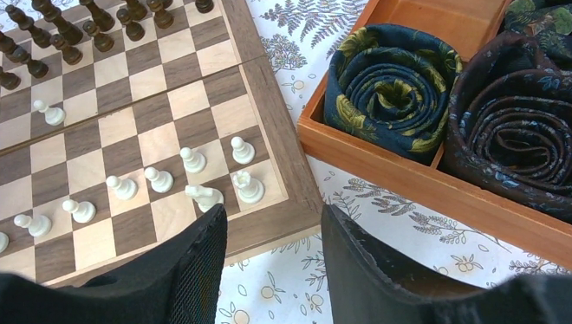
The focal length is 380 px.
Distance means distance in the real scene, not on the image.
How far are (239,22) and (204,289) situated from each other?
0.269m

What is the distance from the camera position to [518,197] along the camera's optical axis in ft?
0.649

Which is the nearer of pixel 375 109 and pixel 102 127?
pixel 375 109

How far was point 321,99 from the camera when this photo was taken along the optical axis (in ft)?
0.830

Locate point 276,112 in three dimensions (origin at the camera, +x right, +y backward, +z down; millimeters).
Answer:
(-8, -280, -37)

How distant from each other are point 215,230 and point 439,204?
0.175m

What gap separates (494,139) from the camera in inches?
9.38

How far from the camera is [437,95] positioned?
248mm

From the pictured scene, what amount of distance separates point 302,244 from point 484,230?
0.392 feet

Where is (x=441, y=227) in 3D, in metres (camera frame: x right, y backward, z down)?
(0.105, -0.254, 0.044)

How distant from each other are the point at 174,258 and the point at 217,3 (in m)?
0.299

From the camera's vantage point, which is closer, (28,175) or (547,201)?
(547,201)

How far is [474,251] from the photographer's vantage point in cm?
24.5

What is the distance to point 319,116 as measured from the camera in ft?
0.840

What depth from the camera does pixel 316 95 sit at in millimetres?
254

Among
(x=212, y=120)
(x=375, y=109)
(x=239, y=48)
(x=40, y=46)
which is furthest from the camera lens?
(x=40, y=46)

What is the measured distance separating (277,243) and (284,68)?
15.7cm

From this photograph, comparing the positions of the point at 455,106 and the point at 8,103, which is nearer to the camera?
the point at 455,106

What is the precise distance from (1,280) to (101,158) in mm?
280

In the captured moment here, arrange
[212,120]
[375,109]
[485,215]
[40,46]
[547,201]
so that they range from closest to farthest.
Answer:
[547,201]
[485,215]
[375,109]
[212,120]
[40,46]

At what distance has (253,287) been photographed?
0.840 ft

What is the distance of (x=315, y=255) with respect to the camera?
0.849 feet

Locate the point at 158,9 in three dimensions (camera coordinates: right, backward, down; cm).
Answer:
(-10.9, -31.7, -13.0)
